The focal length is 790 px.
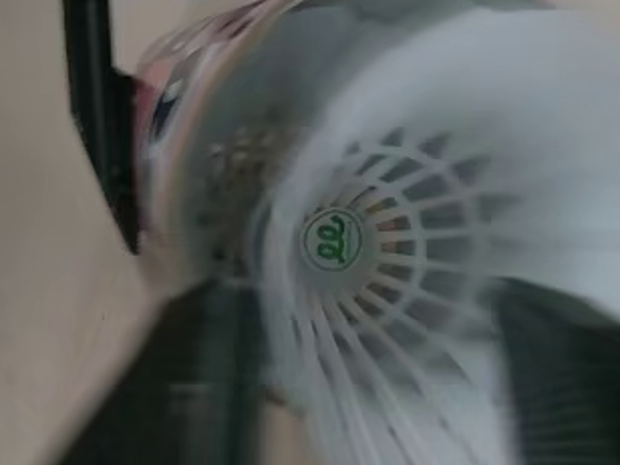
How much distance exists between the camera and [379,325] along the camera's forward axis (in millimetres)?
130

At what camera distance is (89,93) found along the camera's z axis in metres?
0.207

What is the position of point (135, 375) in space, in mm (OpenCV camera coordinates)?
(-17, 14, 75)

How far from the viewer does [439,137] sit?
12.0 centimetres

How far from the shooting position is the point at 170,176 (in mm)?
121

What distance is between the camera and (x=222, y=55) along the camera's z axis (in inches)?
4.71

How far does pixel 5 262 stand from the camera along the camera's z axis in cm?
22.8

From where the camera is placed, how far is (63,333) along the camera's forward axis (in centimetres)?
22.3

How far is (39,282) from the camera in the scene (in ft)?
0.749

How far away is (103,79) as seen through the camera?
0.675 feet

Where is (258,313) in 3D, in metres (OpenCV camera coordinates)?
(-0.006, 0.009, 0.087)

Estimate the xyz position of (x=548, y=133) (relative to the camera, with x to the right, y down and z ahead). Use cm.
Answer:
(3.6, -1.5, 11.9)
